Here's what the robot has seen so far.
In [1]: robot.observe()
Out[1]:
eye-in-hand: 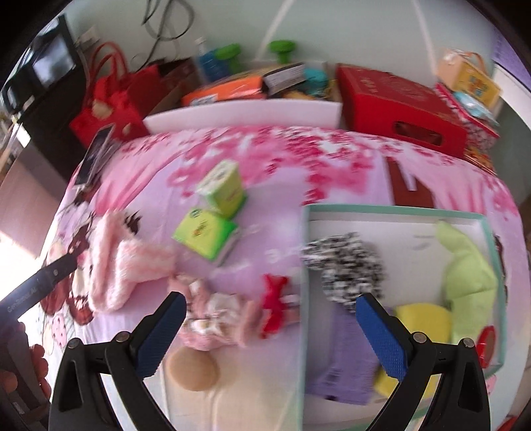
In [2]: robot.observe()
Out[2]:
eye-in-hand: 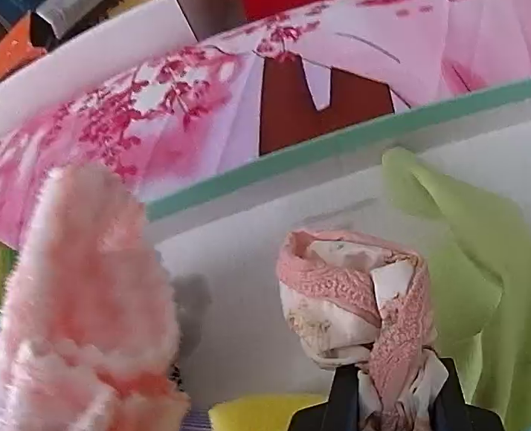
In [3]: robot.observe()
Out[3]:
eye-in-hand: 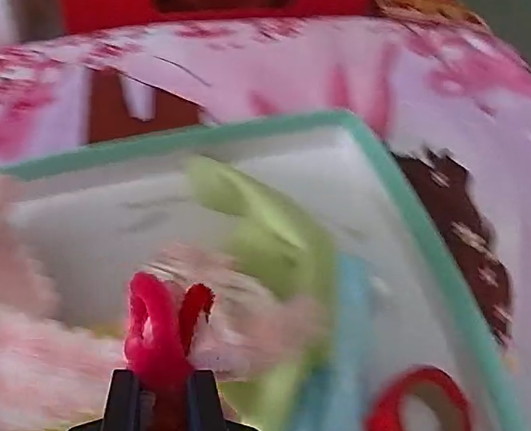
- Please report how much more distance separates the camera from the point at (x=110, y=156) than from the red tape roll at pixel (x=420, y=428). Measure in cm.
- 5.1 cm
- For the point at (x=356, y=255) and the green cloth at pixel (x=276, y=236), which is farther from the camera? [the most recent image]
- the point at (x=356, y=255)
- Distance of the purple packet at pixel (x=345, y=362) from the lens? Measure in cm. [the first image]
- 14.0 cm
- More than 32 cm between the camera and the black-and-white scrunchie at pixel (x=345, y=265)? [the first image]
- no
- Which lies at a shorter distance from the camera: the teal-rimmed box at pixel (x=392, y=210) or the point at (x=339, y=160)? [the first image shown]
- the teal-rimmed box at pixel (x=392, y=210)
